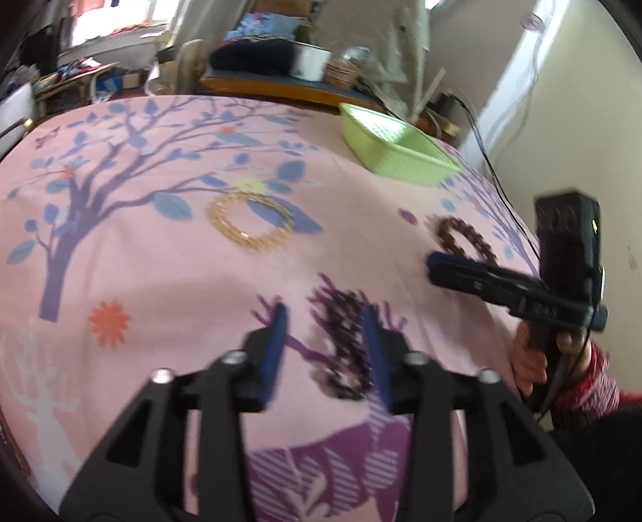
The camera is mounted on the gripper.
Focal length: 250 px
Estimate depth: the spot at (286,82). Measure in millimeters.
about 412 millimetres
Estimate the extra distance from the camera to the spot at (498,125) compared with the spot at (146,310). Measure in millimeters.
about 435 millimetres
From the camera, how far is the pink cloth @ (168,282)? Measure in millimeters.
about 136 millimetres
So is the spot at (185,302) further from the camera than 300 millimetres, would you say? Return a boolean.
false
please estimate depth for the spot at (338,109)
Measure in millimeters.
about 481 millimetres
whats closer to the camera the spot at (340,176) or the spot at (389,436)
the spot at (389,436)
